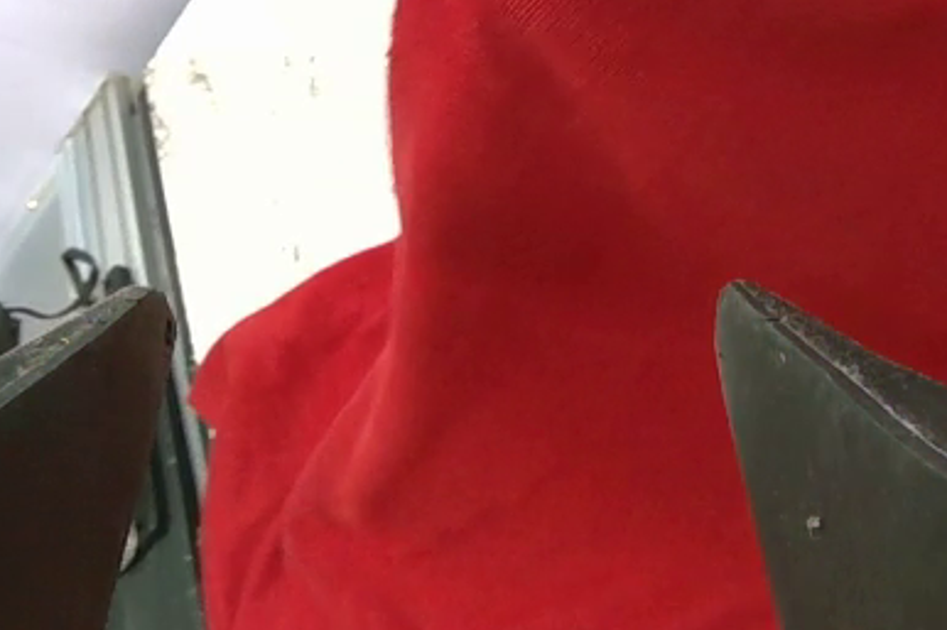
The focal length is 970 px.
Measured left/right from the fingertips, the red cloth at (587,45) sits 2.2 centimetres right.
The along-axis distance from the fingertips to the red cloth works out to 2.5 centimetres.
